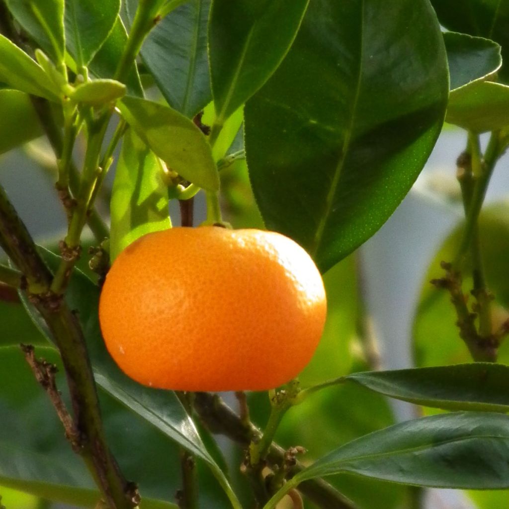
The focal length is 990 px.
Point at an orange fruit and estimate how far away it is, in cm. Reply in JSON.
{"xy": [212, 309], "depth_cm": 16.6}
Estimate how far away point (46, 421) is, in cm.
24.5
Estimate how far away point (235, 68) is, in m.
0.181
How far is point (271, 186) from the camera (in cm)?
20.5
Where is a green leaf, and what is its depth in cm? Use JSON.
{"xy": [136, 195], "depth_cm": 18.9}
